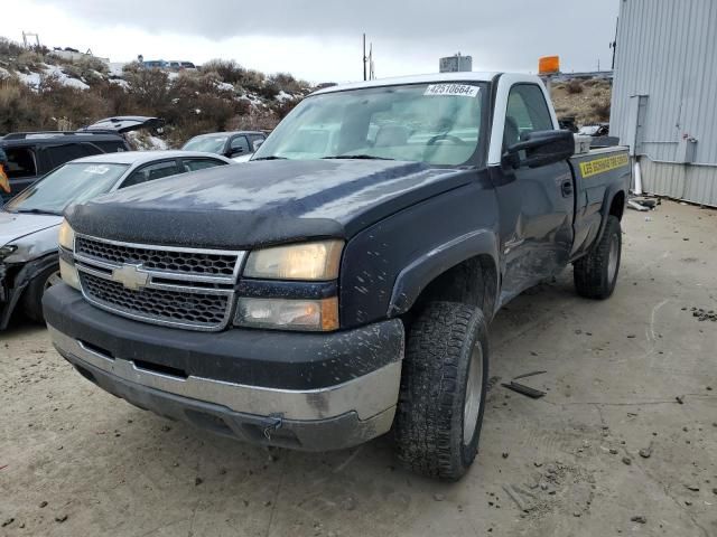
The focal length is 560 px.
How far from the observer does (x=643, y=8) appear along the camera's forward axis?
12750 mm

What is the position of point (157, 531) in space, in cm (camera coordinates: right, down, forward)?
(-85, 112, 239)

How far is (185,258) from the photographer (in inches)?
83.4

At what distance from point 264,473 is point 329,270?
1339 mm

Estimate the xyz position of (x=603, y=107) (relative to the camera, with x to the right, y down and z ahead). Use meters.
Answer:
(13.79, -9.06, 31.75)

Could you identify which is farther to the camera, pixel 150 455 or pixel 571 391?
pixel 571 391

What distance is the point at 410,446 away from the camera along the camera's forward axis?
2422 mm

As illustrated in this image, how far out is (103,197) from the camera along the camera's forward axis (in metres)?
2.73

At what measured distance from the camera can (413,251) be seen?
7.40 feet

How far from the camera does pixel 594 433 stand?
10.1ft

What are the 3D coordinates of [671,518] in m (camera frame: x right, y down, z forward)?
(1.33, 1.06, 2.39)

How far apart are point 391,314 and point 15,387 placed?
10.2ft

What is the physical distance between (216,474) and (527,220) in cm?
221

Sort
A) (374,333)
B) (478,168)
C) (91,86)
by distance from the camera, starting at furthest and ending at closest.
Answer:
(91,86), (478,168), (374,333)

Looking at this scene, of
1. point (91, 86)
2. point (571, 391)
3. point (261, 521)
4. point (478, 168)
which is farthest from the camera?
point (91, 86)

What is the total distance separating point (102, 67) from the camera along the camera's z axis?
95.3ft

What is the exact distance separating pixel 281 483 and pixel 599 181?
11.6 feet

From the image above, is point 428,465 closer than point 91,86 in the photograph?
Yes

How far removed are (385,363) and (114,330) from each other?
3.60 ft

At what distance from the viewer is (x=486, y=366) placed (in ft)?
9.22

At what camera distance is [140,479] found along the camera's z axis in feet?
9.05

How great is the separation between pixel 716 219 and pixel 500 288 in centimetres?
852
